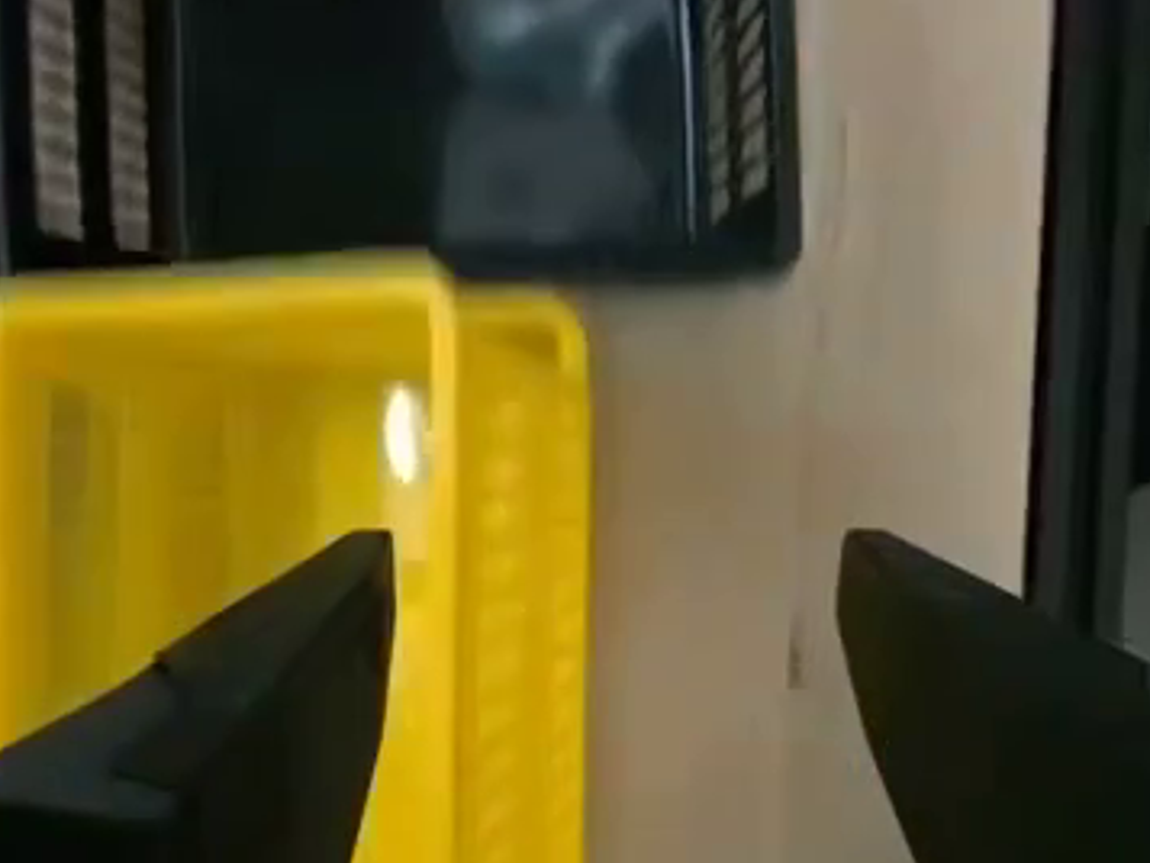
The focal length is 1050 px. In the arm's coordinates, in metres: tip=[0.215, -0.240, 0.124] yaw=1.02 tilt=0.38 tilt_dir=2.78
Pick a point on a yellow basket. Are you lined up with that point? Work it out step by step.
Yellow basket: pixel (246, 555)
Where the gripper would land: (629, 491)
Offset right in the image ≈ -0.091 m
Offset up in the image ≈ -0.015 m
Image right, in the arm's axes = (cos(yaw), sin(yaw)) = (cos(1.02), sin(1.02)) = (0.523, 0.852)
Image up, in the arm's axes = (-sin(yaw), cos(yaw)) = (-0.852, 0.523)
Move = offset right × image right + offset up × image up = -0.091 × (0.523, 0.852) + (-0.015) × (-0.852, 0.523) = (-0.035, -0.085) m
Goal = tip + move = (0.215, -0.240) + (-0.035, -0.085) = (0.180, -0.325) m
Length of the move = √((-0.035)² + (-0.085)²) = 0.092 m
Lined up (within 0.02 m)? 0.092 ≥ 0.02, so no
